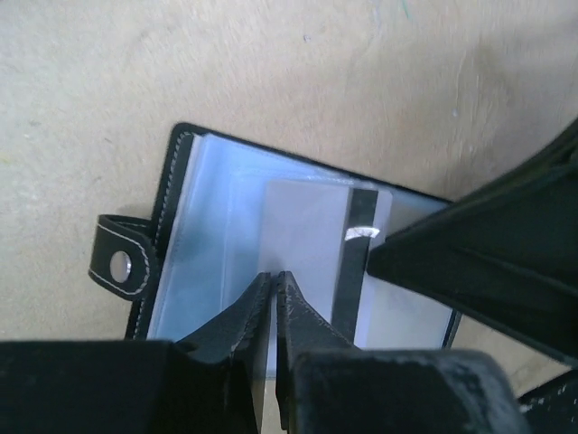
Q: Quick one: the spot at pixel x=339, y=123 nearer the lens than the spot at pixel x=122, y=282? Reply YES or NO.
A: NO
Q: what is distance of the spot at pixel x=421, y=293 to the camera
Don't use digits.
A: six inches
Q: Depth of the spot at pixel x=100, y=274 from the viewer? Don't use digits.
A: five inches
